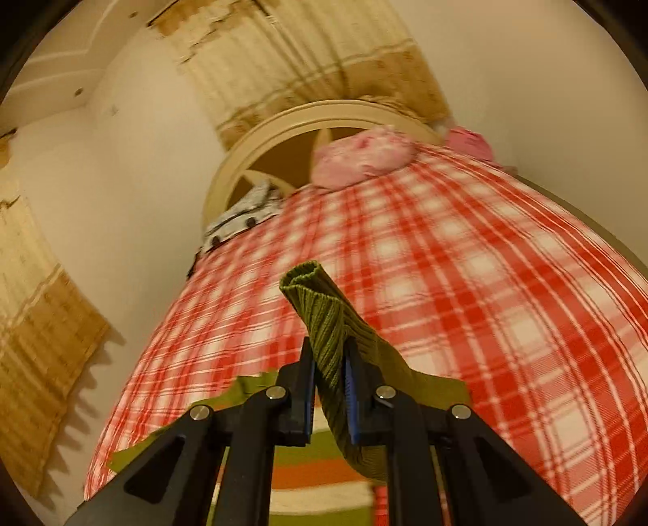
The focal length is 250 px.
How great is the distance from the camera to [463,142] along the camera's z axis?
1116 millimetres

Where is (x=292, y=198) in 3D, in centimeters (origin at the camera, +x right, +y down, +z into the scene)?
(-21.6, -50.6, 150.8)

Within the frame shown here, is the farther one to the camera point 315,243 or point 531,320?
point 315,243

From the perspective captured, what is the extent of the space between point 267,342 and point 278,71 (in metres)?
1.599

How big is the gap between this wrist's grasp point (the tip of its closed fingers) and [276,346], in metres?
0.406

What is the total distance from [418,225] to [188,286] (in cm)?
113.5

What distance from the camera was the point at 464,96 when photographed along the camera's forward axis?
1.133m

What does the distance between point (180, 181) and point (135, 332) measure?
1.228 m

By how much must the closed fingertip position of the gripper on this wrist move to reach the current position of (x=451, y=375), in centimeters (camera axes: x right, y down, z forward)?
(16.8, 9.5, 16.1)

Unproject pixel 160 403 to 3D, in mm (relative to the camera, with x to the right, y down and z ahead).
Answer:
(-464, 348, 520)

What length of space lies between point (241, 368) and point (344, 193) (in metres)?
0.885

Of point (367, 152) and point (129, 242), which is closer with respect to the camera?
point (367, 152)

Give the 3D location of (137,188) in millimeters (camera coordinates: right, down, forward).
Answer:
(-1670, -792, 1630)

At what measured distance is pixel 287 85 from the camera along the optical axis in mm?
1238

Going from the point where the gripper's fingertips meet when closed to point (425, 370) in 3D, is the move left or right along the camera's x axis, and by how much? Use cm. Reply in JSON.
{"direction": "right", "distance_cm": 13.9}

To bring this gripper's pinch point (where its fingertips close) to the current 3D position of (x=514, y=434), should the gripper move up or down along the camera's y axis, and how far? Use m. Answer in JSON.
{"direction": "down", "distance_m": 0.142}

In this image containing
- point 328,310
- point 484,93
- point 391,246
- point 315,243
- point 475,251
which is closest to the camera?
point 328,310

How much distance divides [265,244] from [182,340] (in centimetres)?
52.4

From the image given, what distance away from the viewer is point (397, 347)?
37.3 centimetres

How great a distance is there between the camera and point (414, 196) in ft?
2.511

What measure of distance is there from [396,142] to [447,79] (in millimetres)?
780

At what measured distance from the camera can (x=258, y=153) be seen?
4.832ft

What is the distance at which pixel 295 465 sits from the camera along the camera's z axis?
10.65 inches

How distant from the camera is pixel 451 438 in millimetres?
55

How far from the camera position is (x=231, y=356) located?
0.545 meters

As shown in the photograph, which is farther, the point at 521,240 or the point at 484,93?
the point at 484,93

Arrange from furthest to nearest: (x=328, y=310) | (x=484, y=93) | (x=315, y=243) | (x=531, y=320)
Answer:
(x=484, y=93) > (x=315, y=243) > (x=531, y=320) > (x=328, y=310)
